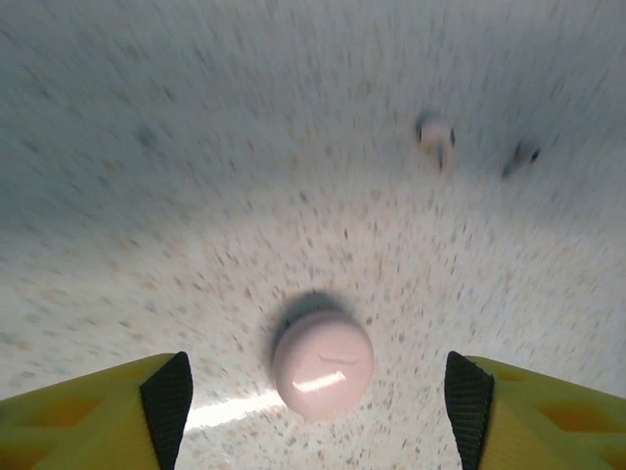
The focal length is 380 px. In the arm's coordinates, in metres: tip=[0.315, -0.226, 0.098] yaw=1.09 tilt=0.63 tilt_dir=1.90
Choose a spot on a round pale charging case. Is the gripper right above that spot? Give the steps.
Round pale charging case: pixel (325, 352)
Where the gripper would land: (233, 305)
Error right in the image ≈ 0.035 m
Error up in the image ≈ -0.020 m
Image right, in the arm's axes = (cos(yaw), sin(yaw)) = (cos(1.09), sin(1.09)) = (0.462, 0.887)
Image up, in the arm's axes = (-sin(yaw), cos(yaw)) = (-0.887, 0.462)
Move = error right * image right + error up * image up = 0.035 * (0.462, 0.887) + (-0.020) * (-0.887, 0.462) = (0.034, 0.022) m
Target = tip + move = (0.315, -0.226) + (0.034, 0.022) = (0.349, -0.204) m
Length of the move = sqrt(0.034^2 + 0.022^2) = 0.040 m
Lined up (within 0.02 m)? 0.040 >= 0.02, so no
